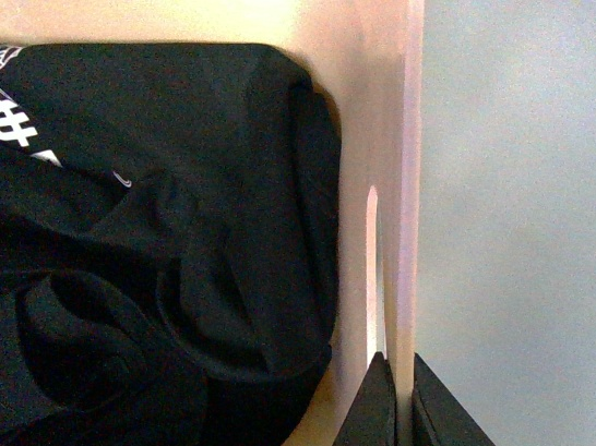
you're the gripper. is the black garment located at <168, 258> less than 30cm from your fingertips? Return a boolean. true
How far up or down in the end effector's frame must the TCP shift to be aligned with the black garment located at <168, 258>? down by 4.4cm
